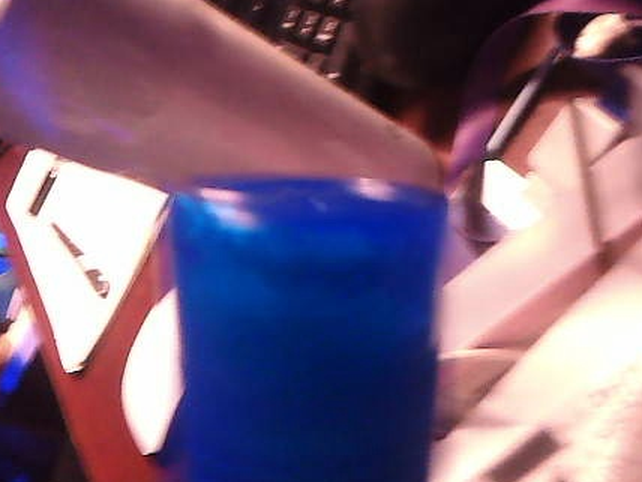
camera range to point [113, 385] - 45.8 centimeters
point [134, 21] vs point [294, 162] closest - Point [134, 21]
point [281, 42] depth (from camera) - 38.2 centimeters
depth offset point [488, 42] relative to point [614, 131] - 5.9 centimeters
range to point [161, 66] - 20.9 centimeters
point [294, 162] → point [113, 385] length - 27.6 centimeters
point [161, 66] to point [614, 131] dist - 15.6 centimeters
